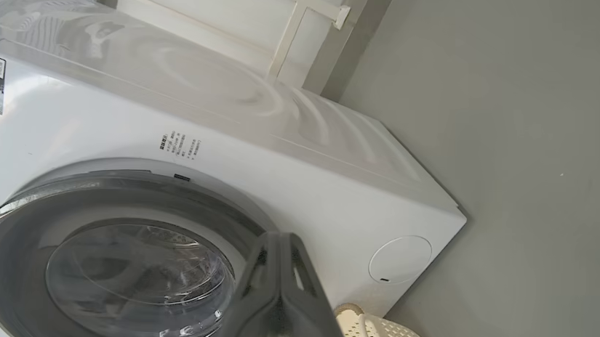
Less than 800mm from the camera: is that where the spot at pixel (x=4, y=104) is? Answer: yes
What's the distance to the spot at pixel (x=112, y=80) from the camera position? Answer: approx. 407mm
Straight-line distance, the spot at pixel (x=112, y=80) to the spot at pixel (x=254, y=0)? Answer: approx. 843mm
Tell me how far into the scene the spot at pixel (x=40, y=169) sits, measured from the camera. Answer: approx. 411mm
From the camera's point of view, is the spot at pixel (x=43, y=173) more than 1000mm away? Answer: no
